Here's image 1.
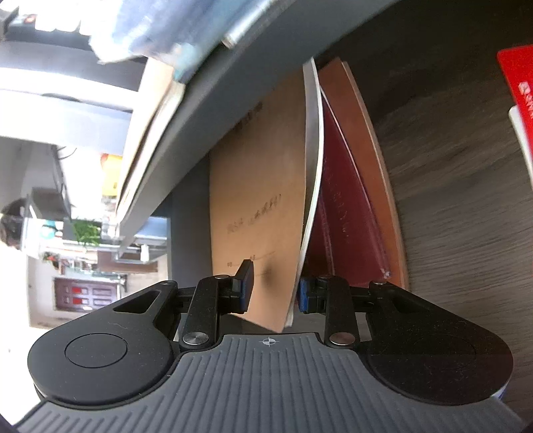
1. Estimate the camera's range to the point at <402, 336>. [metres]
0.058 m.
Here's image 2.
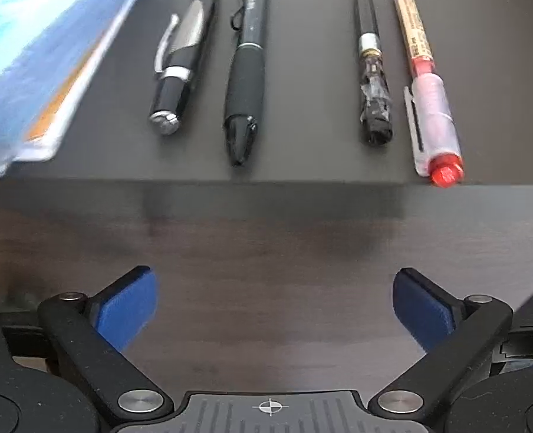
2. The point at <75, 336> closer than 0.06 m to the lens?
No.
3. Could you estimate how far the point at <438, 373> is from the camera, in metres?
0.069 m.
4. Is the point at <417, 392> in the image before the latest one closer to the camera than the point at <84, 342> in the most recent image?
Yes.
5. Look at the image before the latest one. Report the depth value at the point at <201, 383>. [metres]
0.046 m.
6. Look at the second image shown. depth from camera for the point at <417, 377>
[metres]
0.068 m.
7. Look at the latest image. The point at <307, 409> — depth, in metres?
0.062 m.
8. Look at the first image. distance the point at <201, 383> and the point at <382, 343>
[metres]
0.048 m.
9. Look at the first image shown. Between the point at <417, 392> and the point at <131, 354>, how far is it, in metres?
0.071 m.
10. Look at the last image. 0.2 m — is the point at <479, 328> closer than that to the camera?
Yes.
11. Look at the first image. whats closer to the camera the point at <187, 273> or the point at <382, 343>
The point at <382, 343>.
